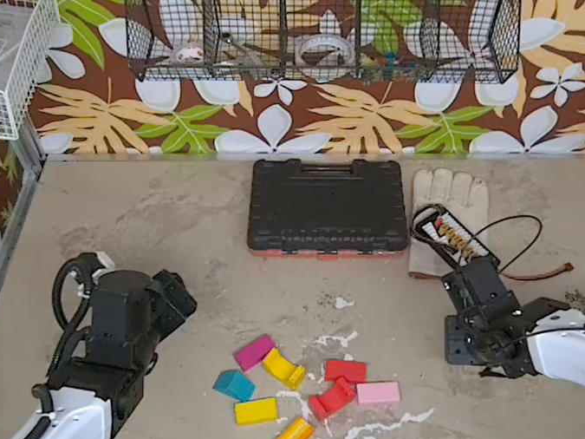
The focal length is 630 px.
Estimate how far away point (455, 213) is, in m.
1.12
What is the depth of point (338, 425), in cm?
90.1
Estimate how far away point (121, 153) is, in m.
1.27
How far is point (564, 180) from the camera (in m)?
1.21
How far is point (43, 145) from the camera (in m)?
1.24
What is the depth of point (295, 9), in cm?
98.1
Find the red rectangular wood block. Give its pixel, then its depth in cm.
(334, 369), 95.4 cm
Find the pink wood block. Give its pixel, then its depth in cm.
(367, 393), 92.1 cm
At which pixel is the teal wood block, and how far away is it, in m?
(231, 383), 0.913 m
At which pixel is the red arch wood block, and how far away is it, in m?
(321, 407), 0.894 m
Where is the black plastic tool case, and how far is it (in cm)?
(359, 207), 110.3 cm
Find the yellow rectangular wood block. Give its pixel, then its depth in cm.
(265, 410), 90.9 cm
